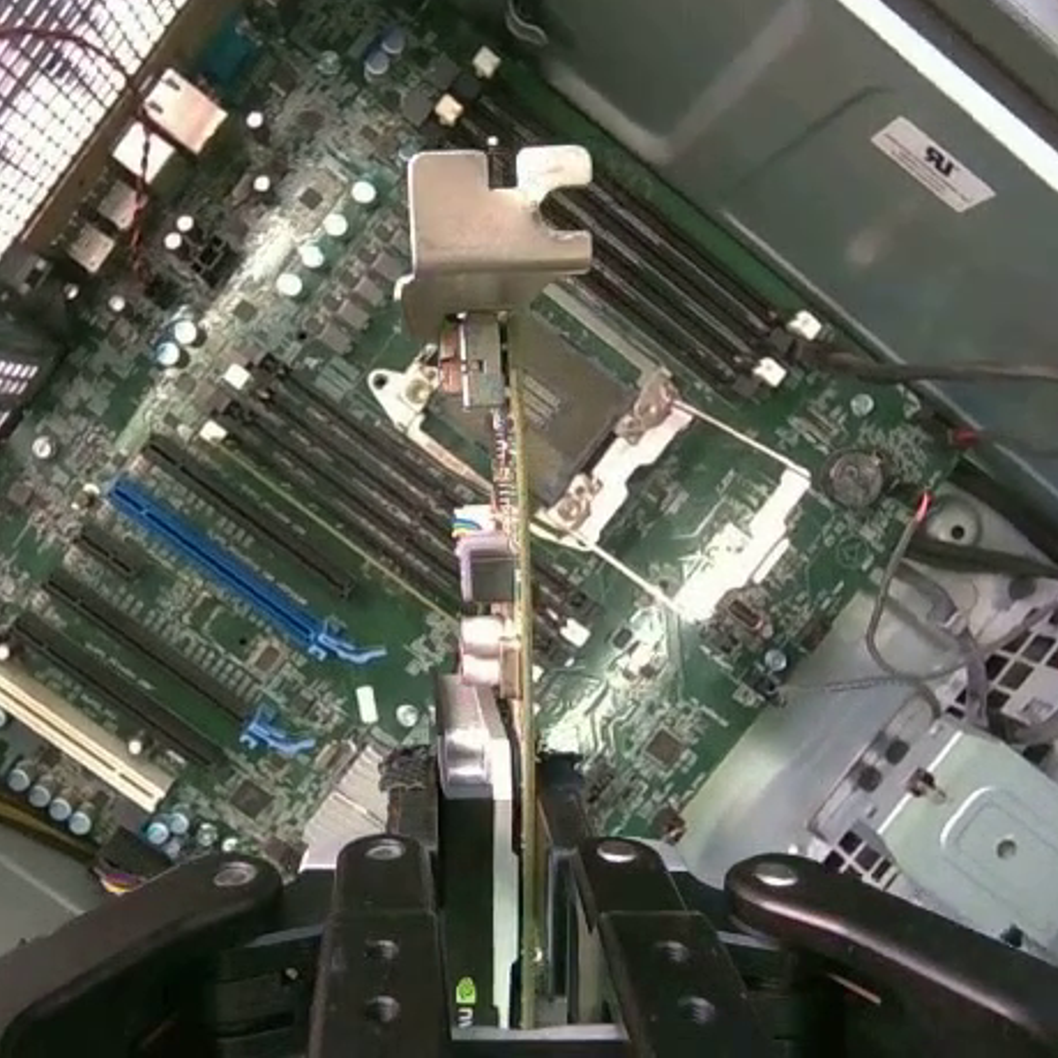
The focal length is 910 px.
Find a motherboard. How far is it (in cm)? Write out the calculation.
Pixel: (185, 607)
Opposite edges: (63, 266), (718, 764)
Span in the image = √((718 − 63)² + (764 − 266)²) = 823 px
Real span ≈ 30.0 cm
Distance from the camera = focal length × real span ÷ span in the image = 910 × 30.0 ÷ 823 = 33.2 cm
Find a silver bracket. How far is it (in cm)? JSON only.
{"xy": [487, 252], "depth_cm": 12.9}
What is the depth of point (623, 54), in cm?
27.9
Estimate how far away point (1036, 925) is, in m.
0.273
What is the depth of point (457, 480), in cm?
33.0
